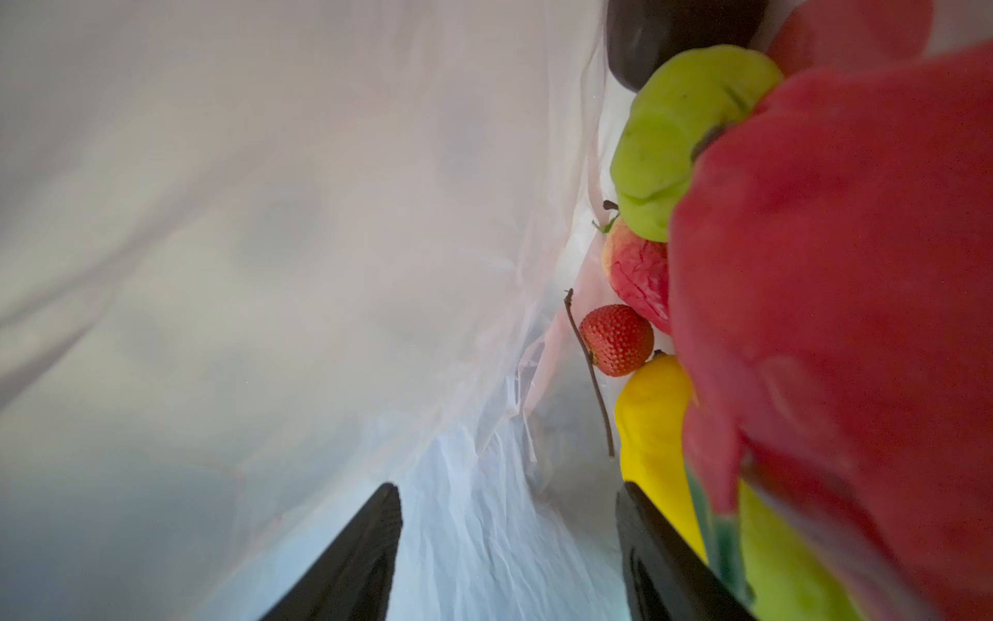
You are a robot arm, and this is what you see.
Input: Could you estimate how far the strawberry seen at <615, 330> is from the camera? Answer in m.
Output: 0.184
Input: Relative to the gripper, how far over to the left or right is the strawberry seen at <615, 330>? Answer in m.
Output: 0.059 to the right
